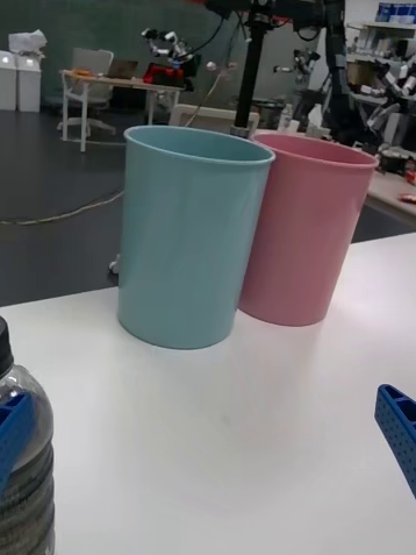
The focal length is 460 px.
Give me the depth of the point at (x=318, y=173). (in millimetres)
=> Approximately 511 millimetres.
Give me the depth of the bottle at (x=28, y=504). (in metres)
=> It's roughly 0.238 metres from the lens.
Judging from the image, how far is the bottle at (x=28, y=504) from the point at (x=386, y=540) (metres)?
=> roughly 0.258 metres
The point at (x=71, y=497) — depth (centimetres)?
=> Maybe 33.7 centimetres.
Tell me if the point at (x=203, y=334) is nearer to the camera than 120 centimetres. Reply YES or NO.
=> YES
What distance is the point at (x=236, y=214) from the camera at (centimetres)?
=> 46.5 centimetres or so.
